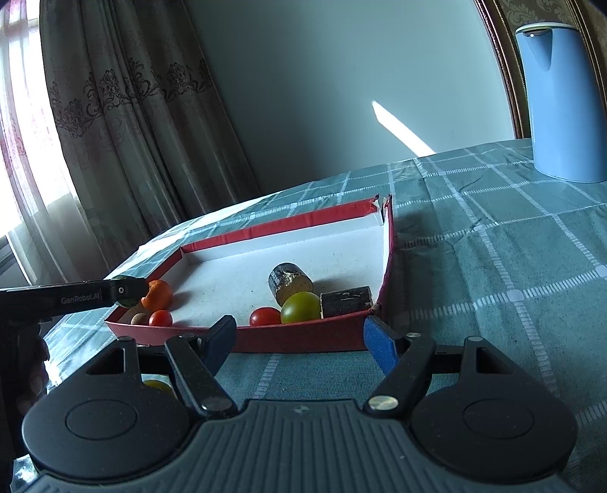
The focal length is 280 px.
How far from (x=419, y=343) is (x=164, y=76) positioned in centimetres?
144.5

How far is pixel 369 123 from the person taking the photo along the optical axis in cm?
102.1

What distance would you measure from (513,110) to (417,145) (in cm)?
41.3

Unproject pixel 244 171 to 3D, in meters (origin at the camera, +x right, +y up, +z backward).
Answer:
(-0.286, 0.414, -1.401)

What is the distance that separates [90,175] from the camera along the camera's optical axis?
827 mm

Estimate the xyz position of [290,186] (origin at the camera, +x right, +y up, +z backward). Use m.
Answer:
(-0.049, 0.325, -1.368)

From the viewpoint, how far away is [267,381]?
183 millimetres

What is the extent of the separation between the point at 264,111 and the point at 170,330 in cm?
122.8

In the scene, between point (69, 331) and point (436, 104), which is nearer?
point (69, 331)

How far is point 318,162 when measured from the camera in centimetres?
122.4

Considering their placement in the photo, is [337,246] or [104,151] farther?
[104,151]

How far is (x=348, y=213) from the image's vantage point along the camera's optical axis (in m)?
0.336

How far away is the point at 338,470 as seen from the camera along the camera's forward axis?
0.126 ft

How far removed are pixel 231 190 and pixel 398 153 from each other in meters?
0.792

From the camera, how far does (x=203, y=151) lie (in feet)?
4.044

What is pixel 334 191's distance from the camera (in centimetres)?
53.0

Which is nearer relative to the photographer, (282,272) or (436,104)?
(282,272)

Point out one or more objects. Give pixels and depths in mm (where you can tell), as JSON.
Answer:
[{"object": "green checked tablecloth", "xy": [493, 265], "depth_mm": 195}, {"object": "yellow-green fruit", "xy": [158, 386]}, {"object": "blue kettle", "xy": [561, 98]}, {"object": "dark block", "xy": [346, 300], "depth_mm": 182}]
